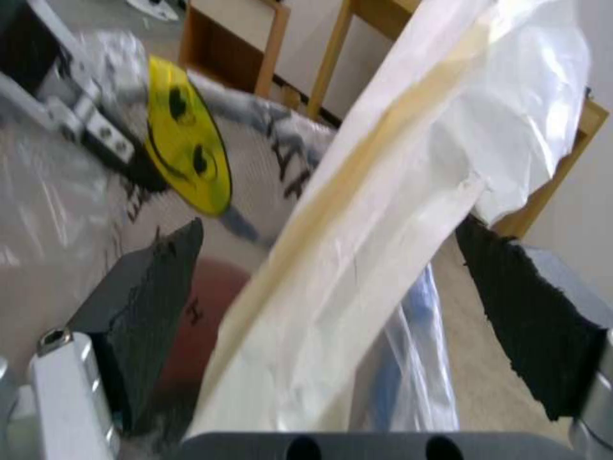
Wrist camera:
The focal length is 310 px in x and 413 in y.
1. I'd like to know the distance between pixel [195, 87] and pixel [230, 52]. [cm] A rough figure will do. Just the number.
150
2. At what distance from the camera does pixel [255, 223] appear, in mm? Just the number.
250
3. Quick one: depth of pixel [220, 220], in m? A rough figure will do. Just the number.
0.25
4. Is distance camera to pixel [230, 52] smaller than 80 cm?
no
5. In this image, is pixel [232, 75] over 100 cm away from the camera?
yes
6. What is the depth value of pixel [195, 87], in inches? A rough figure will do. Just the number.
8
